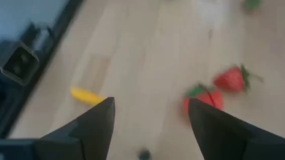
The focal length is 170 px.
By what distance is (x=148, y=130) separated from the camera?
0.715 feet

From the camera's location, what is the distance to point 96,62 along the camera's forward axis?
0.267 meters

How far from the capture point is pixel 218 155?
0.250 feet

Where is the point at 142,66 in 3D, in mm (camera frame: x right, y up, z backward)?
(0, 21, -260)

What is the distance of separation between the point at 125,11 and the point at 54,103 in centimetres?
20.4

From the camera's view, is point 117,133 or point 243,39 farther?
point 243,39

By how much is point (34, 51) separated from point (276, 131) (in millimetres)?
362

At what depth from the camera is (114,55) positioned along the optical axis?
271 millimetres

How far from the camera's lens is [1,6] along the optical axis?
1.097ft

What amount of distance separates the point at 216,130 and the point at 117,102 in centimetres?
17.3

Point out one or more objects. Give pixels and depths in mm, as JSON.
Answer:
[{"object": "berry", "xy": [143, 155], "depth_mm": 204}]

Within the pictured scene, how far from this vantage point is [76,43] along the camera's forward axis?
0.285 m

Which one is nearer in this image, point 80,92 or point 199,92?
point 199,92

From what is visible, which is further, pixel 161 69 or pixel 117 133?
pixel 161 69

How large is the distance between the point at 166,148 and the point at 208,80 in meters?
0.114

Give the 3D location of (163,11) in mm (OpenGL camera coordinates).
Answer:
(39, 127, -308)

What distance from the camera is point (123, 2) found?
1.063 ft

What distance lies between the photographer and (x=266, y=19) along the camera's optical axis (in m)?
0.288
